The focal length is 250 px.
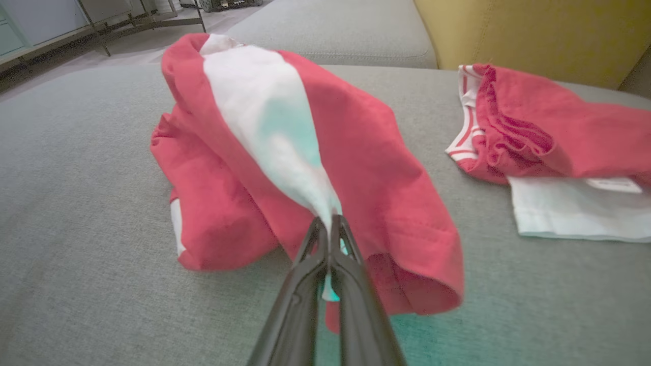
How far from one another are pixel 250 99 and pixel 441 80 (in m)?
0.287

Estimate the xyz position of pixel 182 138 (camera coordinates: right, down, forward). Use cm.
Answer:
(-9.5, -4.3, 16.3)

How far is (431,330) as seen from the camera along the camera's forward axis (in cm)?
12.5

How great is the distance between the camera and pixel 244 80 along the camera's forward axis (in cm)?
11.1

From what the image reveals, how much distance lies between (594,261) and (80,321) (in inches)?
11.96

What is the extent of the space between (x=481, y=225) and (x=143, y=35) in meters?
2.884

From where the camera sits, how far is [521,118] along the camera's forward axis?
186 millimetres

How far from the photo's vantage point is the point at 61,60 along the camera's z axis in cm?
178.9

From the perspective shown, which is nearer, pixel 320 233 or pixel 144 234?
pixel 320 233

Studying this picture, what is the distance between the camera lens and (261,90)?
0.106m

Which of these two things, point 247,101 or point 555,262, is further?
point 555,262

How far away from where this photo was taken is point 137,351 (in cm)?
12.9

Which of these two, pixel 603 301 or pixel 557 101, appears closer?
pixel 603 301

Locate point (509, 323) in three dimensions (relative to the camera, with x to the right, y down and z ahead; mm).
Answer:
(93, 61, 124)

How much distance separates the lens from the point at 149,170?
20.7cm

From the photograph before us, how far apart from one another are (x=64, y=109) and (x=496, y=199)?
0.483m

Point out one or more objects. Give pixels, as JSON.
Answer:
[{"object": "garment", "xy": [356, 152]}]

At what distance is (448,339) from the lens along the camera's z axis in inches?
4.80
